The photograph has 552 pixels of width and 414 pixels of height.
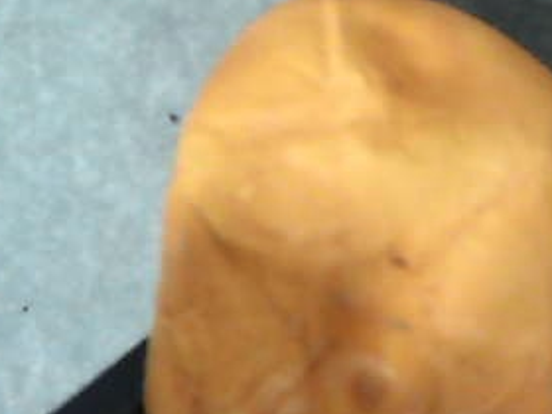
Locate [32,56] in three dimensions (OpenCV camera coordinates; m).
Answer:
(-0.039, -0.024, 0.145)

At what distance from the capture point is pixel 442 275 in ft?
0.278

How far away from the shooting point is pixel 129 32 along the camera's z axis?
5.47 inches

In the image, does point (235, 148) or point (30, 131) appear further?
point (30, 131)

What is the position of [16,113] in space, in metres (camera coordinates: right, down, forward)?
(-0.042, -0.015, 0.148)

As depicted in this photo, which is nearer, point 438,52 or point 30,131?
point 438,52

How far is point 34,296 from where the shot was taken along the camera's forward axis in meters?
0.156

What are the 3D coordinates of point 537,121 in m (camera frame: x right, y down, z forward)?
(0.026, -0.008, 0.087)

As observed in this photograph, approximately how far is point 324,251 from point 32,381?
3.56 inches

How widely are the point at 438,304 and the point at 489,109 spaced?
2.0 cm

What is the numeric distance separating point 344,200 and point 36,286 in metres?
0.084

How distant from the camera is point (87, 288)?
152 mm

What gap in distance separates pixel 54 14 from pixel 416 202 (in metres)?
0.080

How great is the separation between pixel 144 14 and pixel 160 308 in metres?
0.059

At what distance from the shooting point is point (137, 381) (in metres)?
0.105

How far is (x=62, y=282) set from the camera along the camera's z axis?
154 mm

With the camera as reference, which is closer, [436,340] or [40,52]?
[436,340]

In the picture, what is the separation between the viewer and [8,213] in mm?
153

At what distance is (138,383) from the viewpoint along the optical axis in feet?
0.343

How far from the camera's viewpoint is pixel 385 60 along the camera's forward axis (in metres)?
0.090

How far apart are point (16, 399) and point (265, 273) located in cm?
9.0
